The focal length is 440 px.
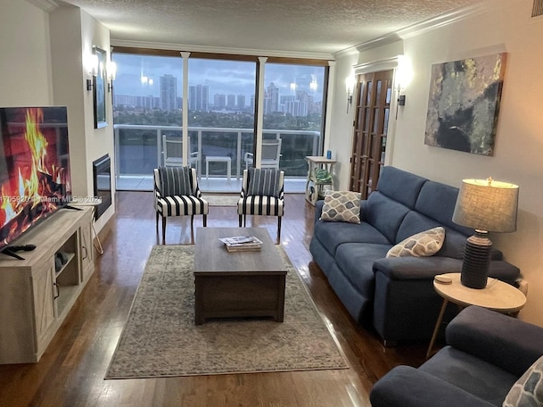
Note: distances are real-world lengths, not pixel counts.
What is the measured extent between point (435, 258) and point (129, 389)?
2.07 metres

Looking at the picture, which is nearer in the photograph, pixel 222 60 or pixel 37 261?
pixel 37 261

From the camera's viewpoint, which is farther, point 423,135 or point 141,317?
point 423,135

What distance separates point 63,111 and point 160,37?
9.88 ft

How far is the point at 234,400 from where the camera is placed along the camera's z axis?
2.34 meters

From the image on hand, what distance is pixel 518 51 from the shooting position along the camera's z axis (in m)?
2.96

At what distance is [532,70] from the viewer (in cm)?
281

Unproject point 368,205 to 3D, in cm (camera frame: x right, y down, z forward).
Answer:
(100, 2, 448)

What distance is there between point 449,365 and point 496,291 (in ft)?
2.60

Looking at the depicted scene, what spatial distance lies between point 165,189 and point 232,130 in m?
2.81

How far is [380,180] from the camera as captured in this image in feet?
15.2

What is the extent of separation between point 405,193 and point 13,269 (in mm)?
3157

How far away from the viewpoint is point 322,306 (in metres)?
3.48

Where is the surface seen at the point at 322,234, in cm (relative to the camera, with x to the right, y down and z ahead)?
(48, 29, 416)

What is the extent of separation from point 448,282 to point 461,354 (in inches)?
23.2

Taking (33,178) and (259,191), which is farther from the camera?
(259,191)

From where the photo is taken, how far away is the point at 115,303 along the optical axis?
3.38 m

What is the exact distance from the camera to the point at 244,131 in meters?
7.64

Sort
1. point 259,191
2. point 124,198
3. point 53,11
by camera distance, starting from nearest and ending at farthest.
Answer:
point 53,11, point 259,191, point 124,198

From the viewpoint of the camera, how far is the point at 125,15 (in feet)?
14.7

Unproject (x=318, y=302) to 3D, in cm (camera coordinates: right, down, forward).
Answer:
(38, 80, 356)

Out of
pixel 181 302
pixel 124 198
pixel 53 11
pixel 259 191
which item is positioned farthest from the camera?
pixel 124 198

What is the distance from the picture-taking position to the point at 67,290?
3377 millimetres
